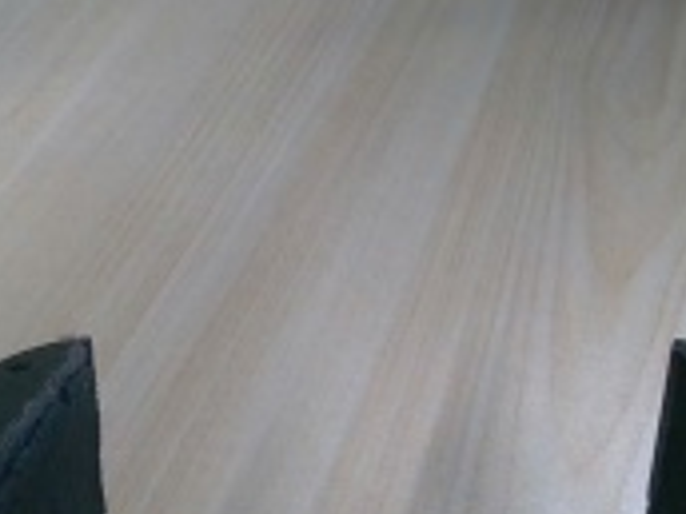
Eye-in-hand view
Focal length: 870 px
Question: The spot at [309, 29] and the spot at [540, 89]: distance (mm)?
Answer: About 55 millimetres

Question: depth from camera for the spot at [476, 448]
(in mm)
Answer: About 146 millimetres

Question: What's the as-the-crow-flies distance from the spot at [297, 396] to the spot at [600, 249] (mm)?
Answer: About 72 millimetres

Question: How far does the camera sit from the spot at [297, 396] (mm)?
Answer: About 148 millimetres

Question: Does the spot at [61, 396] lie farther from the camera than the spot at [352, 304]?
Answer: No

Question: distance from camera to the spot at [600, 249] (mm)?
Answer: About 178 millimetres

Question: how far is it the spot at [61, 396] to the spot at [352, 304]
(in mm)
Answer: About 82 millimetres

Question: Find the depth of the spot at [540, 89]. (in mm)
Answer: About 206 millimetres

